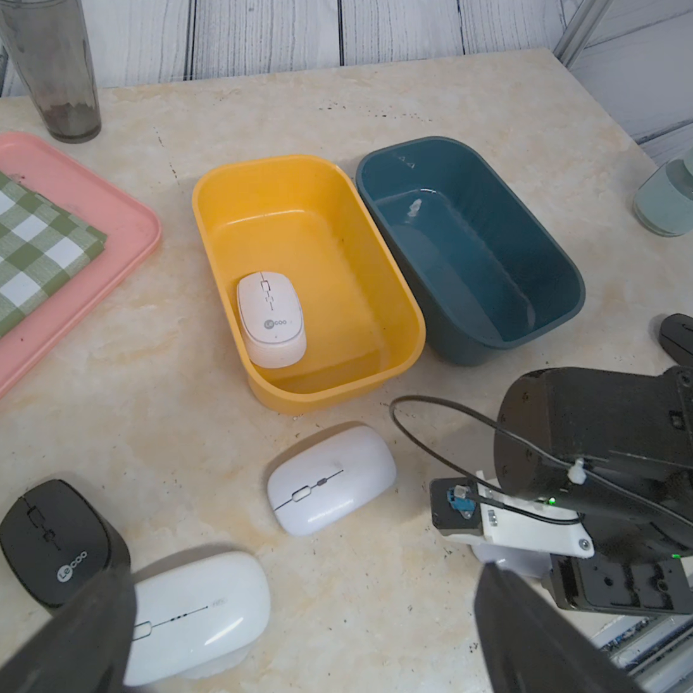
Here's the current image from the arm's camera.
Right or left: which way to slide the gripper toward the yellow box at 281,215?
Left.

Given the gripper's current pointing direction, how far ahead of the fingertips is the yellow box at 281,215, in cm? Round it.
41 centimeters.

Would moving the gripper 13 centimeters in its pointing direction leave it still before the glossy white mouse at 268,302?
Yes.

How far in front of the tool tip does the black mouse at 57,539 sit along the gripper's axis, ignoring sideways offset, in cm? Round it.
13 centimeters.

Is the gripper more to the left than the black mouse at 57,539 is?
No.

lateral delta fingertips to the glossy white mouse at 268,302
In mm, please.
Left: 20 millimeters.

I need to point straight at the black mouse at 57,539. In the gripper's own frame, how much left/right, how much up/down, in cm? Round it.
Left: 16 centimeters, down: 15 centimeters.

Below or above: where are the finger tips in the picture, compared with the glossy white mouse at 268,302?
Below.

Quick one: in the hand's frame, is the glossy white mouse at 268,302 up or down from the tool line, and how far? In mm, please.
Down: 59 millimeters.

